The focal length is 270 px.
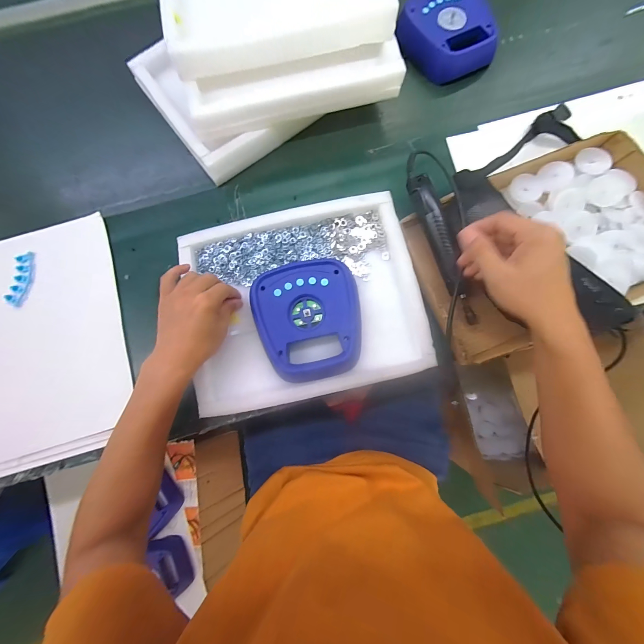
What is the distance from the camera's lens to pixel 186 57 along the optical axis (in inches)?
16.53

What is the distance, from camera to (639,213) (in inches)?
17.16

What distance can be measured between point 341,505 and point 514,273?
1.347 ft

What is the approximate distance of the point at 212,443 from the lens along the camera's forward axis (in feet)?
2.76

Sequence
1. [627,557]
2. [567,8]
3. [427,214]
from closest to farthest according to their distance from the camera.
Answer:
[627,557] < [427,214] < [567,8]

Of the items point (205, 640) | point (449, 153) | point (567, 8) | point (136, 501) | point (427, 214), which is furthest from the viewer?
point (567, 8)

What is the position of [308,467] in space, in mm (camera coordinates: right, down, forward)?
(-24, 266, 499)

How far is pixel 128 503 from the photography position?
34.5 centimetres

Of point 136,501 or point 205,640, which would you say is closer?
point 205,640

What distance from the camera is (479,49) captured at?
1.647 feet

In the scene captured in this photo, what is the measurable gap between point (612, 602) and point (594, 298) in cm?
35.1

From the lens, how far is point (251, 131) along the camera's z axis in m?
0.48

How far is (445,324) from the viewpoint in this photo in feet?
1.33

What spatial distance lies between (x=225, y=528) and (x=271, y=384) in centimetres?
67.3

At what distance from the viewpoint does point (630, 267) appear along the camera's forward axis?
0.41 m

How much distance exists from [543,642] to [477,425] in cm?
87.1

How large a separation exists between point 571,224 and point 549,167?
10.4 centimetres

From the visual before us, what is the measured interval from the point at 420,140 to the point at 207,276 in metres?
0.45

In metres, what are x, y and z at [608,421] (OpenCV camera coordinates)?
(0.304, 0.105, 0.288)

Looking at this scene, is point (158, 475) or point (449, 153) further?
point (449, 153)

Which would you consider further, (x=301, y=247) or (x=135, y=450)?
(x=301, y=247)

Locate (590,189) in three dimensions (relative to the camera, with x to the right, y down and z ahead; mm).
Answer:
(443, -218, 450)

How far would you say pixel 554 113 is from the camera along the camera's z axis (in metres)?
0.49
